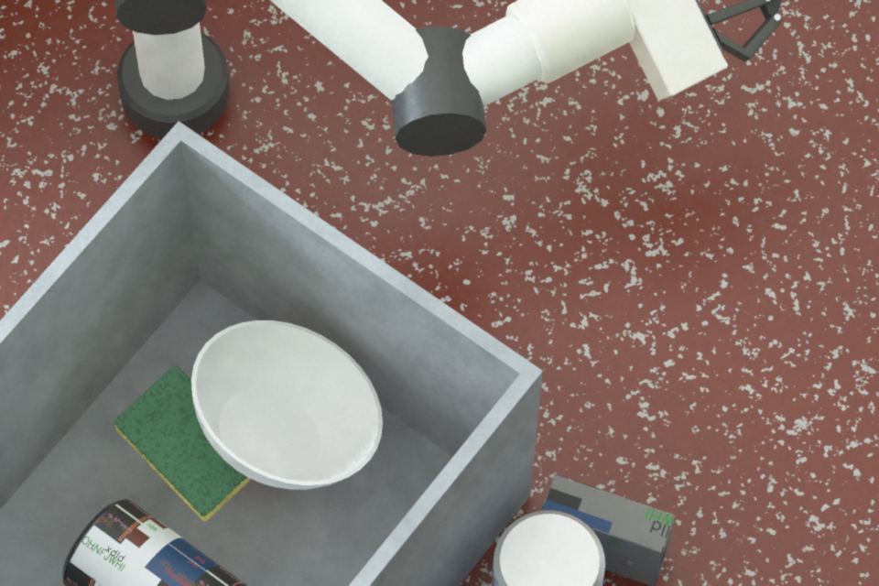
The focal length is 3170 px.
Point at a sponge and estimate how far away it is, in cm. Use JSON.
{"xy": [179, 444], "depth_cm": 214.7}
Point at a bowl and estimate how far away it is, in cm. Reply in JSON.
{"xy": [285, 405], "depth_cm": 217.3}
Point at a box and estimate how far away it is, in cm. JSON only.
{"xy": [617, 527], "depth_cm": 215.3}
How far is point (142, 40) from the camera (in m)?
2.26
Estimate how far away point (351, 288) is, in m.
2.12
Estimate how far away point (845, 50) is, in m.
2.39
